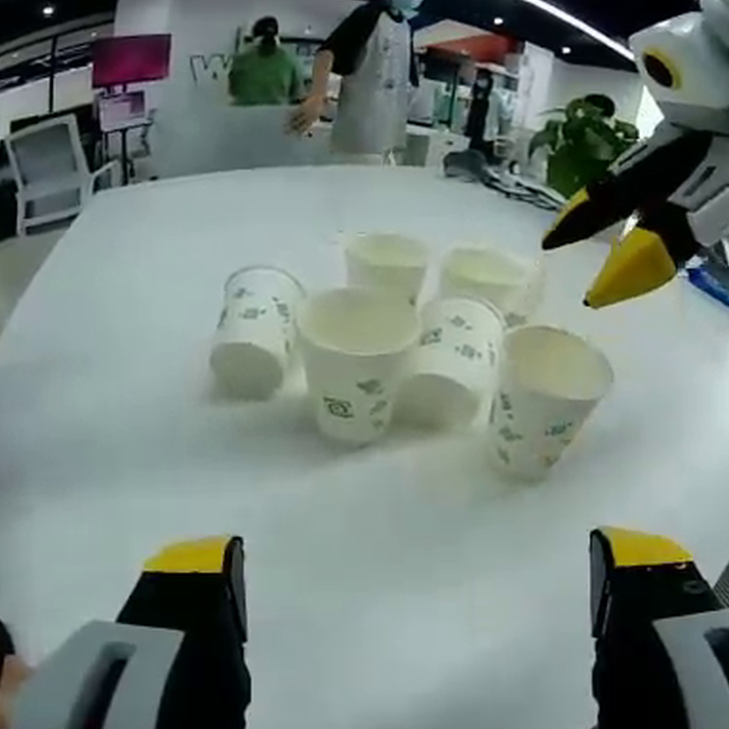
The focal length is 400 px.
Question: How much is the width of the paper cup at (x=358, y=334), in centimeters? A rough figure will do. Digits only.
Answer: 6

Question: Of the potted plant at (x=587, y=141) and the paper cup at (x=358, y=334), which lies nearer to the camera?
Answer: paper cup

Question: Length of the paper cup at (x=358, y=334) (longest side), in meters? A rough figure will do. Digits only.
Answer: 0.10

